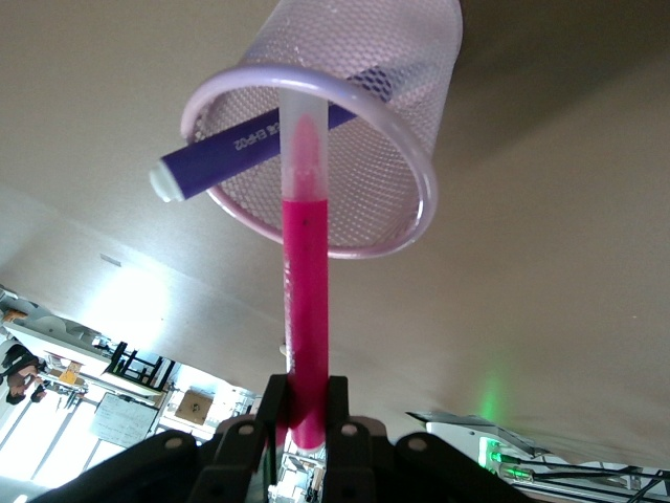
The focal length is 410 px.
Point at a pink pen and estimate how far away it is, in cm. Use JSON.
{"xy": [306, 314], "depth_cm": 13.2}
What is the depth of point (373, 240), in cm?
16.0
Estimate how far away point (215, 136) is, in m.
0.124
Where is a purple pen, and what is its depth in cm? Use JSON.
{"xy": [246, 139], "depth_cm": 12.6}
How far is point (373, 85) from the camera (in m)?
0.127
